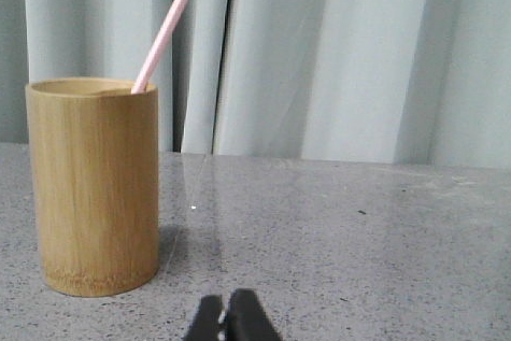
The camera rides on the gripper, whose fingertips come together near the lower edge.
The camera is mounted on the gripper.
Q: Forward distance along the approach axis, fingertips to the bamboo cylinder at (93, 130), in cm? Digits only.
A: 19.9
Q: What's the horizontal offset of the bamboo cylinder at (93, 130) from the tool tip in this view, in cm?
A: left: 8.0
